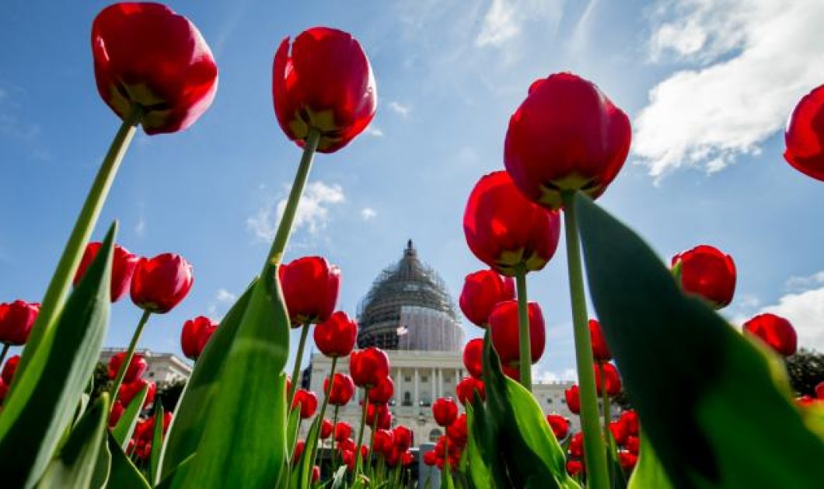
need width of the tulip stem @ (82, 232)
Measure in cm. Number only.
0.9
